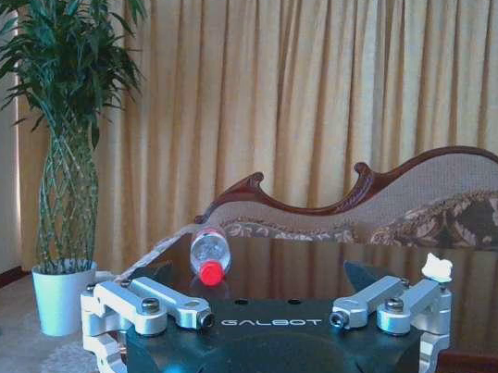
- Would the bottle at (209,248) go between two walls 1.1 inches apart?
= no
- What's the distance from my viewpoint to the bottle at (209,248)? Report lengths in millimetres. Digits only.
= 566
